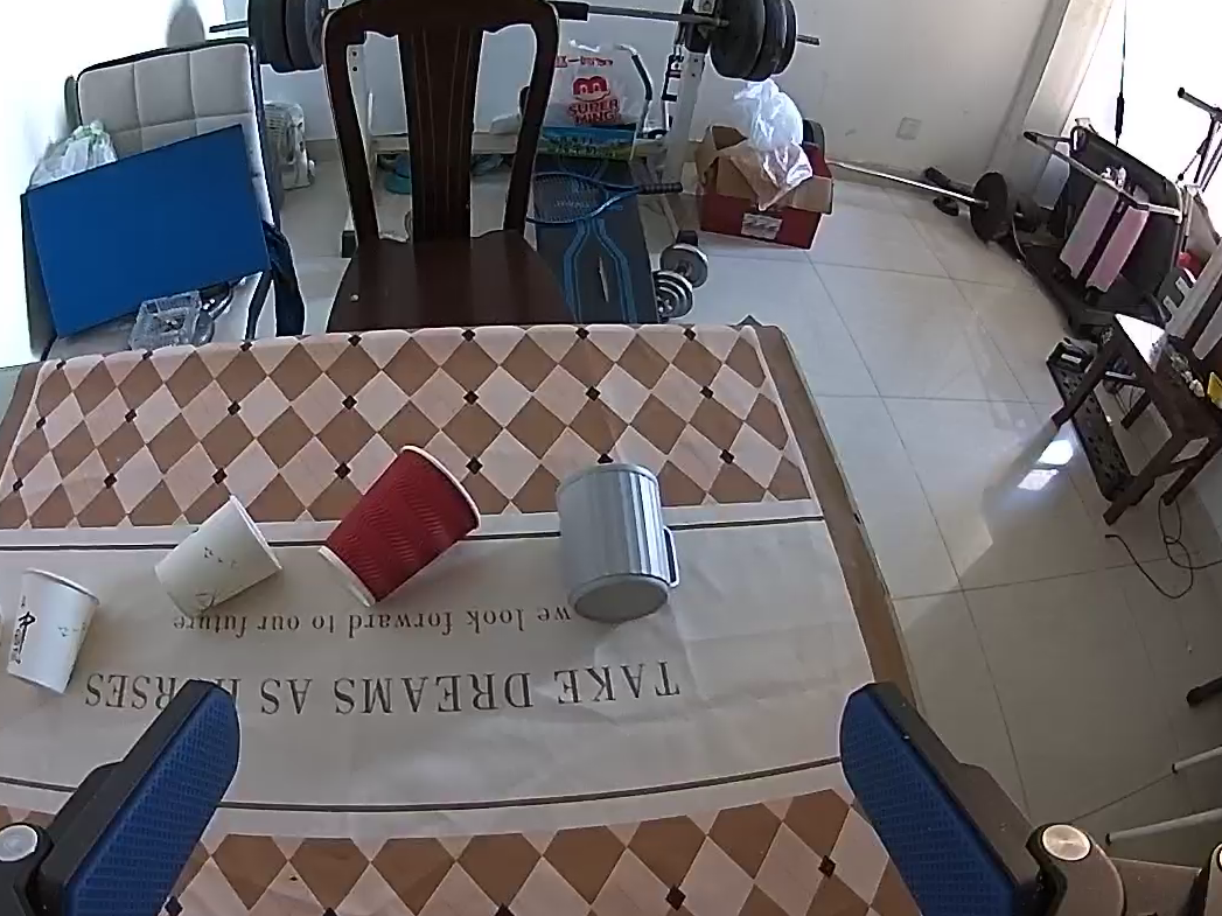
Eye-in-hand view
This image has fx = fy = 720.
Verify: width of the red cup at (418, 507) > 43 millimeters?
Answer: Yes
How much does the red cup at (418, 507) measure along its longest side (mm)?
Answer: Approximately 116 millimeters
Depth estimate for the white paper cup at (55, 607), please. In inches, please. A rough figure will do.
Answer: Approximately 19 inches
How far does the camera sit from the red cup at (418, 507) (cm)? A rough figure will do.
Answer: Approximately 56 centimeters
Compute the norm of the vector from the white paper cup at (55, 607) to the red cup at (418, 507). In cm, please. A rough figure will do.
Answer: Approximately 32 centimeters
